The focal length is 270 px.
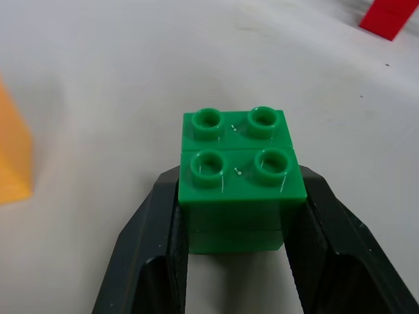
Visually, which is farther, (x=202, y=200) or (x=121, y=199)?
(x=121, y=199)

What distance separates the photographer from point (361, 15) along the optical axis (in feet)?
0.86

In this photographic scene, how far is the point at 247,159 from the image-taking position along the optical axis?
2.99 inches

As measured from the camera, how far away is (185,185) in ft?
0.23

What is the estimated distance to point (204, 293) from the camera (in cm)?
8.5

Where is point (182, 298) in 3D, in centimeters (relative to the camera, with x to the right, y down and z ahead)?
(-0.8, 4.0, 7.4)

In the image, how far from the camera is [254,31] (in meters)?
0.21

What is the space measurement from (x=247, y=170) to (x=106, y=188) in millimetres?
64

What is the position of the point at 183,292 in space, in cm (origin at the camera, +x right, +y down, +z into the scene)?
(-0.8, 3.9, 7.6)

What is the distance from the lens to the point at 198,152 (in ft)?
0.24

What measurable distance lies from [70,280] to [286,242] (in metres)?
0.07

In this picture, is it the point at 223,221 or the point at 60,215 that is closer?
the point at 223,221

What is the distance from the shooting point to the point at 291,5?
0.838 feet

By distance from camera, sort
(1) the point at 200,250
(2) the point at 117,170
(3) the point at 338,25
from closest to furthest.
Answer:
1. (1) the point at 200,250
2. (2) the point at 117,170
3. (3) the point at 338,25

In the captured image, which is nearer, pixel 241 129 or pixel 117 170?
pixel 241 129

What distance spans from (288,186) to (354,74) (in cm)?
16.4

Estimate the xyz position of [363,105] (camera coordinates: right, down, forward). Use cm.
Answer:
(9.7, -3.3, 16.7)

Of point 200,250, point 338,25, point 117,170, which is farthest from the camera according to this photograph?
point 338,25

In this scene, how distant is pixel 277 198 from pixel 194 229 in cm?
2.8

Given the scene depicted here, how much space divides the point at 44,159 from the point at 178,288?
87 millimetres

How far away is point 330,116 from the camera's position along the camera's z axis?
155 millimetres

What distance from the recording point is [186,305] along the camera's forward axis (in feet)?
0.27
